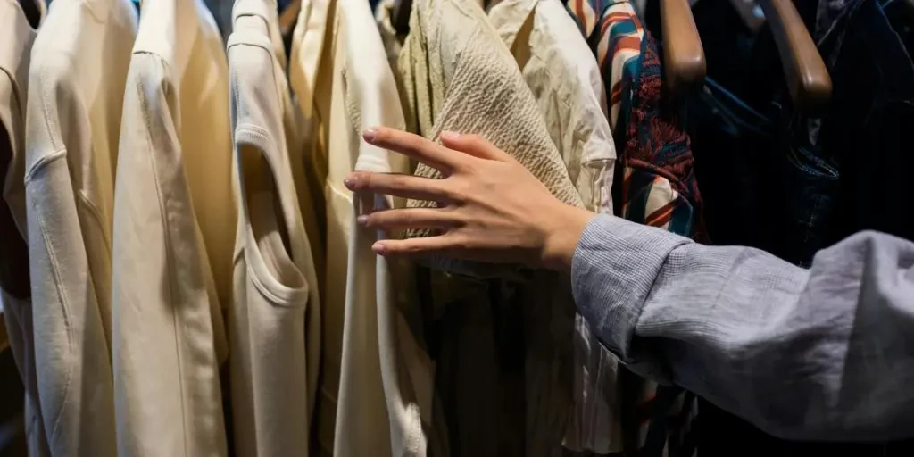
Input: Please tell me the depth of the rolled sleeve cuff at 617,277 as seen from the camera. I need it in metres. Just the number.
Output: 0.719
